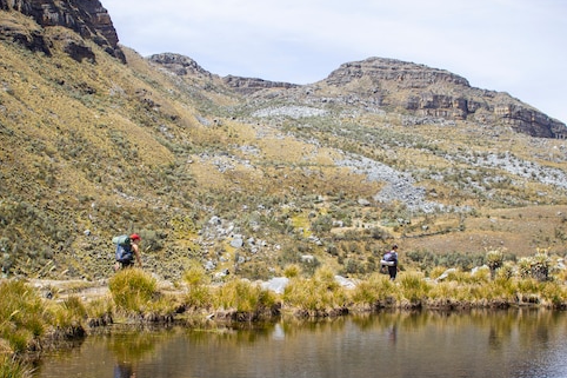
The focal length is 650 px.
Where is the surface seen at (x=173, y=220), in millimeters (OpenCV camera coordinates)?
(-7653, 2209, 45037)

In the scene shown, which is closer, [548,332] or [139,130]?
[548,332]

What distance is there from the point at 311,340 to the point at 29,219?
21.8 m

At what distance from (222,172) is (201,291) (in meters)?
43.5

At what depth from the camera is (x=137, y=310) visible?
1832 cm

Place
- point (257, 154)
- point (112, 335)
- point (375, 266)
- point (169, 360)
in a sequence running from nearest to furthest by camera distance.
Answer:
point (169, 360)
point (112, 335)
point (375, 266)
point (257, 154)

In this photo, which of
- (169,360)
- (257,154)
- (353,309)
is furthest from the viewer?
(257,154)

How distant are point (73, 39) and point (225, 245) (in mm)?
45184

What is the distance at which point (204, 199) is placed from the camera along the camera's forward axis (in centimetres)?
5346

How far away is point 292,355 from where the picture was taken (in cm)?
1430

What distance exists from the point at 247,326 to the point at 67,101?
1833 inches

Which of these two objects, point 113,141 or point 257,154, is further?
point 257,154

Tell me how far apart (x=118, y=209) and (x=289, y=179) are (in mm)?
26366

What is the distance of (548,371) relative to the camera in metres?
13.2

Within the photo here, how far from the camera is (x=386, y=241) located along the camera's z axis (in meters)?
47.0

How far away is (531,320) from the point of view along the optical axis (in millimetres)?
20315

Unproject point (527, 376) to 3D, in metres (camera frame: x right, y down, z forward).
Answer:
(4.72, 3.62, 12.73)

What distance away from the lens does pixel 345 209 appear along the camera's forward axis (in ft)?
191

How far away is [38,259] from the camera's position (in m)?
29.5

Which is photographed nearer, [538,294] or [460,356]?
[460,356]

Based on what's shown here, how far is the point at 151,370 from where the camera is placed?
12.6m

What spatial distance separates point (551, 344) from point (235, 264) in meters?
23.1

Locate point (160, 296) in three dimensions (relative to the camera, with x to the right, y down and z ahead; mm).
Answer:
(-3710, 3230, 19474)
